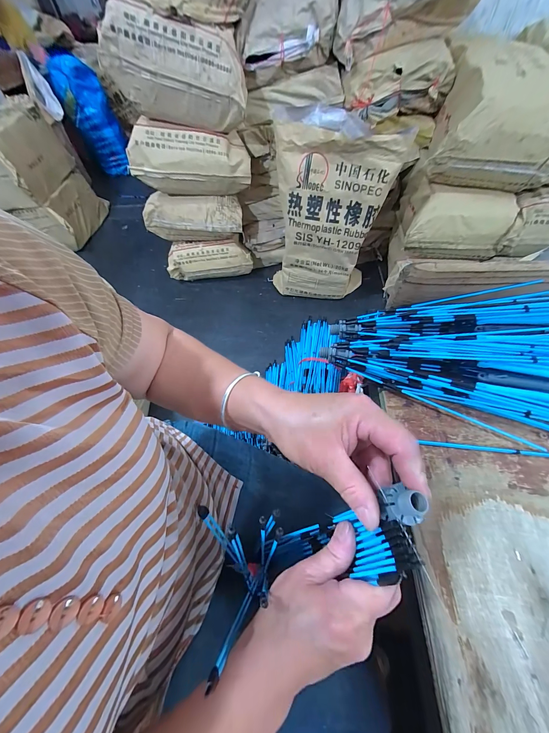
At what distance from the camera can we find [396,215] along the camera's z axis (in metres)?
1.575

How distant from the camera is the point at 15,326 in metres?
0.144

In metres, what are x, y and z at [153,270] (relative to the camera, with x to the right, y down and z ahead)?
(-0.861, -0.687, 1.947)

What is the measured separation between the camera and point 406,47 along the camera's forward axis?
101.3cm

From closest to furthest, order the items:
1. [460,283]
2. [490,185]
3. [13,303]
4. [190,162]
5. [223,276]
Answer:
[13,303], [460,283], [490,185], [190,162], [223,276]

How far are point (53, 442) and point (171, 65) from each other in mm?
1477

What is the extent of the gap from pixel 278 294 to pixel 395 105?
94.8 cm

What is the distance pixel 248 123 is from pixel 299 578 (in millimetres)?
1682

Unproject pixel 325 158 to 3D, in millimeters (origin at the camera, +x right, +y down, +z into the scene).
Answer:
(193, -779, 1021)

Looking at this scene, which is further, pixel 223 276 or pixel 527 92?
pixel 223 276

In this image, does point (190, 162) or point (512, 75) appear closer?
point (512, 75)

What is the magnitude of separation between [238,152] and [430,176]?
83.6 centimetres

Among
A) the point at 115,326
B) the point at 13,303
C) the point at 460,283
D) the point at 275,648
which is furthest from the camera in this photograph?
the point at 460,283

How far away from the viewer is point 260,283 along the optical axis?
168.7 cm

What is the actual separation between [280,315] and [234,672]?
1.485 meters

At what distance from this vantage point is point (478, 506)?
0.245 metres

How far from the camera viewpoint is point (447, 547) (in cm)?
22.8

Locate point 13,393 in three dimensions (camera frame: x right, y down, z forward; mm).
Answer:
(-132, 13, 138)

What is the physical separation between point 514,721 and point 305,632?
14.9 cm

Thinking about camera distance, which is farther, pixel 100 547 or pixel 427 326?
pixel 427 326

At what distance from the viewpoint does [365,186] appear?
1.033 m

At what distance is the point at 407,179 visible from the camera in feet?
4.676

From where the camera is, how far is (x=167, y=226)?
1504mm
